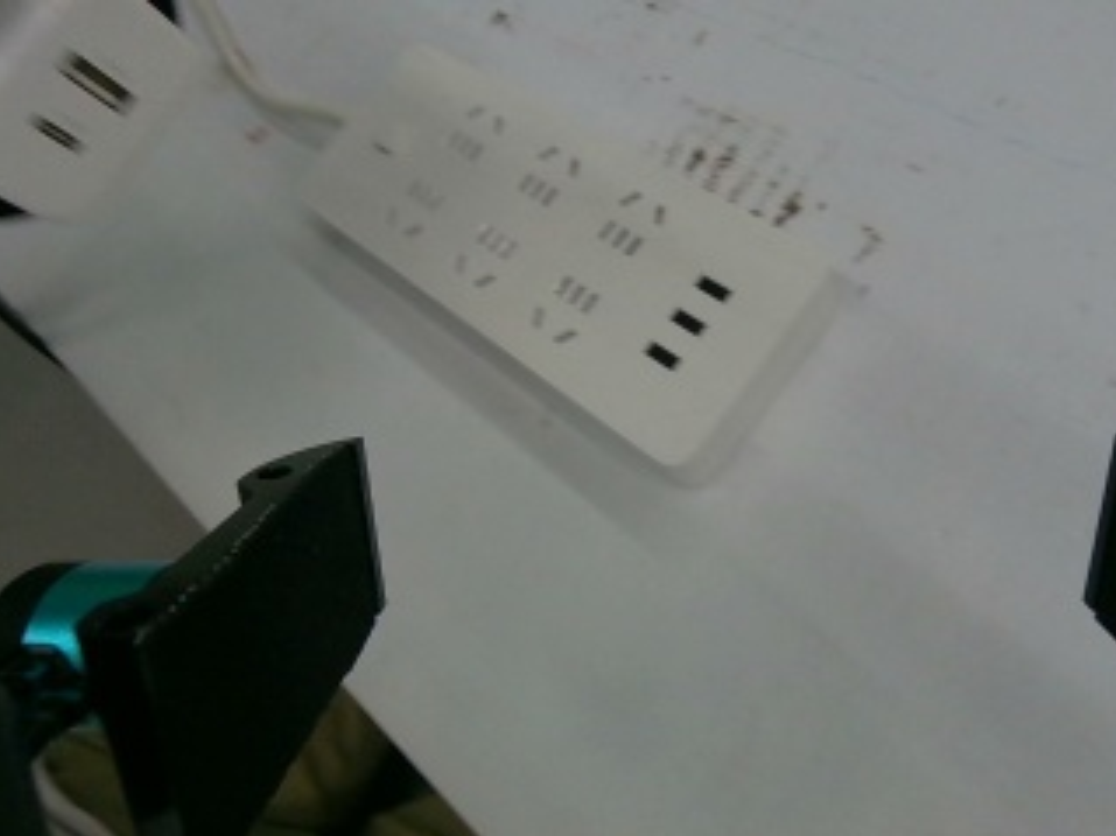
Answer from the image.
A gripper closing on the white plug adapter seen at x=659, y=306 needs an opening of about 9 cm.
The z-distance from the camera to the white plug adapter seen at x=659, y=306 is 25 cm.
